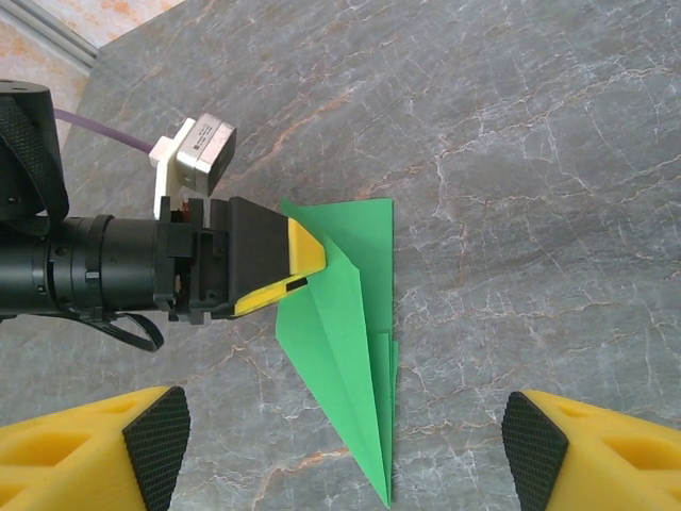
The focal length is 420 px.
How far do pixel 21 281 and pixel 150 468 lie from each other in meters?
0.181

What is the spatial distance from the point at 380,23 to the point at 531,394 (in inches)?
13.92

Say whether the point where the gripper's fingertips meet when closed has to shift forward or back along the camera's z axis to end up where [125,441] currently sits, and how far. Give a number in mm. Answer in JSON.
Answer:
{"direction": "back", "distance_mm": 23}

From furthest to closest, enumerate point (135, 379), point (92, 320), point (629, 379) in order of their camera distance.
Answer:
point (135, 379) > point (92, 320) > point (629, 379)

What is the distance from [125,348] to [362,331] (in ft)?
0.893

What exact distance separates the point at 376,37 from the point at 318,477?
340 mm

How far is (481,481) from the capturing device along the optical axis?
0.212 metres

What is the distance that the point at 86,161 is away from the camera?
0.574 metres

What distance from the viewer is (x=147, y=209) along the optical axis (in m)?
0.453

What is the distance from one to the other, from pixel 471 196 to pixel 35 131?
240mm

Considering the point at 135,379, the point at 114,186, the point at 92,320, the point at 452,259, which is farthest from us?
the point at 114,186

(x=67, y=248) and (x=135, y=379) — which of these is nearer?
(x=67, y=248)

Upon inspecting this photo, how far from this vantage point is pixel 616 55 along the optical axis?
0.800ft

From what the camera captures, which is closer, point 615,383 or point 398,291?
point 615,383

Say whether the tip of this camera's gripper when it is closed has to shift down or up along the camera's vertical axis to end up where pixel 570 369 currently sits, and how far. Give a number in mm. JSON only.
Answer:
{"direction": "down", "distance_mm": 24}

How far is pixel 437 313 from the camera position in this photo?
0.824ft

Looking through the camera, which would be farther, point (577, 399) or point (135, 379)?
point (135, 379)

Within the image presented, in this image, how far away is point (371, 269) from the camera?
28.2 cm

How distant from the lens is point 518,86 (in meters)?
0.270

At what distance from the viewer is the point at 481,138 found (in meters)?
0.272

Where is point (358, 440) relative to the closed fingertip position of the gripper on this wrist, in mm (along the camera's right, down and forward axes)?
(8, 77, 154)

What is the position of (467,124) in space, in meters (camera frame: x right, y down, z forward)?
(0.083, -0.087, 0.281)

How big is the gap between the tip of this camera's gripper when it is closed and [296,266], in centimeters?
15.5

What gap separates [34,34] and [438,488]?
0.850 metres

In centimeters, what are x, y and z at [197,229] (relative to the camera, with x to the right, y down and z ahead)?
(-8.5, -1.3, 23.9)

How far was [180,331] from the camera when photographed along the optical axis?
36.4cm

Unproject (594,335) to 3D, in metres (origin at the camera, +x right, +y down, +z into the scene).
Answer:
(0.125, 0.042, 0.206)
